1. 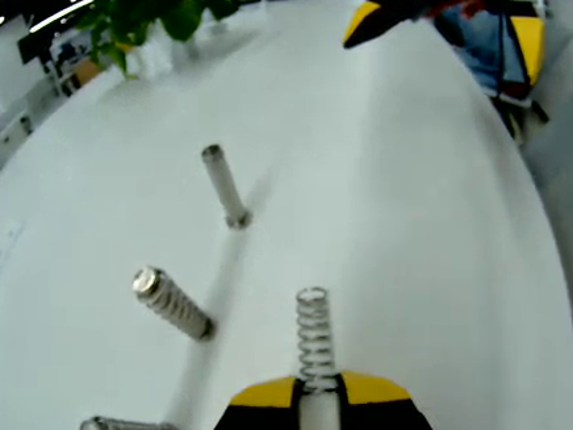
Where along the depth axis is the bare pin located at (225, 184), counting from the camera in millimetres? ~153 mm
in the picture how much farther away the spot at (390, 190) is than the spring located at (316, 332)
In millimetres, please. ~56 mm
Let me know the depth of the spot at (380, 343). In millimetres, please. ~118 mm
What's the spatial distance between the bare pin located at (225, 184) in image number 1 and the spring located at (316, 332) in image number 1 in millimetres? ~92 mm
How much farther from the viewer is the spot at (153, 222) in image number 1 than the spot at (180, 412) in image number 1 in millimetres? ~89 mm
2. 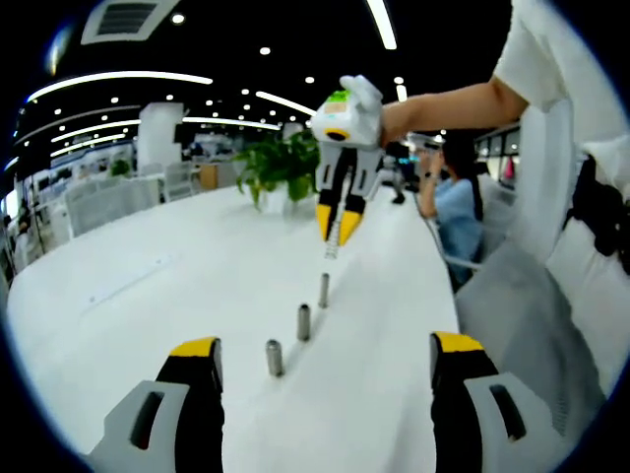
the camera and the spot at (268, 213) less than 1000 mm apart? yes
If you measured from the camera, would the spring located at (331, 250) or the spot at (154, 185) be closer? the spring located at (331, 250)
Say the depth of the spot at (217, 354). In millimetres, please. ~87 mm
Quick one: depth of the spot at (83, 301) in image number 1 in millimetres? ~159 mm
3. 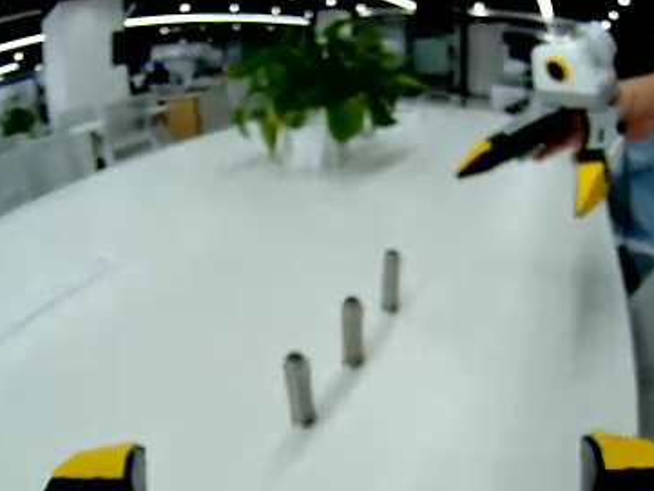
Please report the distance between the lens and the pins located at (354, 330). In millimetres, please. ~264 mm
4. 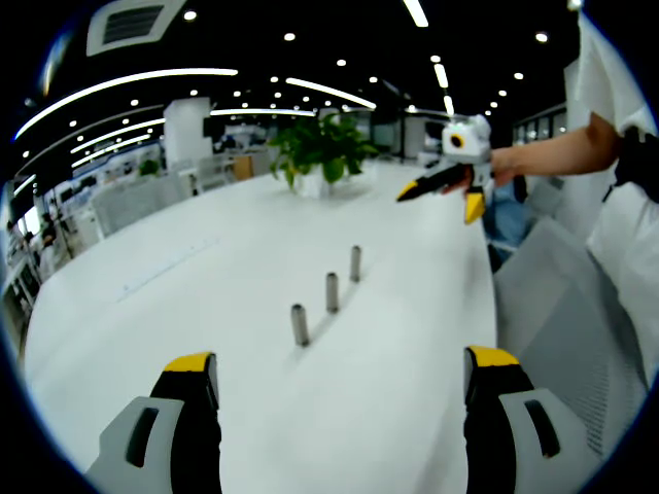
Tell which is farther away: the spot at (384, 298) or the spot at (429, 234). the spot at (429, 234)
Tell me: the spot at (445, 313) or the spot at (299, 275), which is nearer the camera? the spot at (445, 313)
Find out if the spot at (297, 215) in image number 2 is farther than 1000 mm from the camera no
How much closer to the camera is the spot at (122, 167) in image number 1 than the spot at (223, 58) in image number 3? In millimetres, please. 5139 mm
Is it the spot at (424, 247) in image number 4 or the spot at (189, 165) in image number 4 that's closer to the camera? the spot at (424, 247) in image number 4
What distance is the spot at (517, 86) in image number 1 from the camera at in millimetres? ~610 mm
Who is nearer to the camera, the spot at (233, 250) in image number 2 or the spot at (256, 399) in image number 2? the spot at (256, 399) in image number 2
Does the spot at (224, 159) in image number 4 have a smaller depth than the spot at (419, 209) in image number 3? no
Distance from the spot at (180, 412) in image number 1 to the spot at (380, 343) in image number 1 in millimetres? ~107 mm
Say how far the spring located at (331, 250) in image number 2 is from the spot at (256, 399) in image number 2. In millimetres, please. ~206 mm
